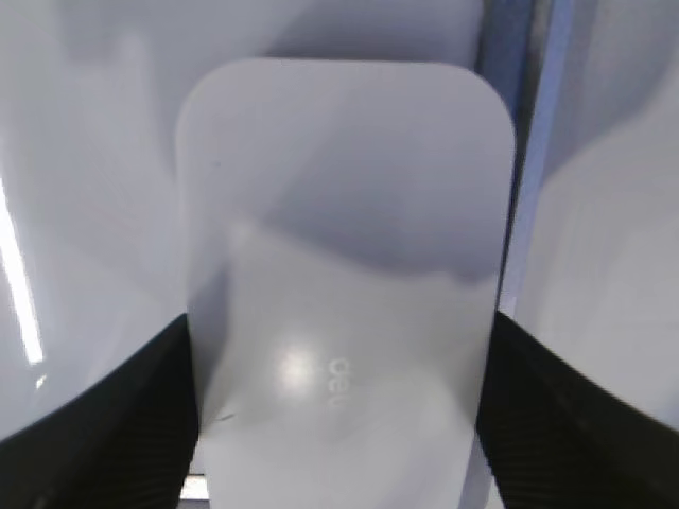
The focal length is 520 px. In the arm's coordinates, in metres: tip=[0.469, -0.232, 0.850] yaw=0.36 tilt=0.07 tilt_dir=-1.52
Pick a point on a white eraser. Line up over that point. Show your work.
White eraser: at (340, 190)
Going straight down, the gripper lands at: (336, 344)
Offset right in the image ≈ 0.001 m
Offset up in the image ≈ 0.041 m
Image right, in the arm's axes = (cos(yaw), sin(yaw)) = (cos(0.36), sin(0.36)) = (0.936, 0.352)
Image up, in the arm's axes = (-sin(yaw), cos(yaw)) = (-0.352, 0.936)
Move = offset right · image right + offset up · image up = 0.001 · (0.936, 0.352) + 0.041 · (-0.352, 0.936) = (-0.013, 0.039) m
New position = tip + move = (0.469, -0.232) + (-0.013, 0.039) = (0.456, -0.193) m
Distance to move = √((-0.013)² + 0.039²) = 0.041 m
Lined up before moving (within 0.02 m)? 0.041 ≥ 0.02, so no
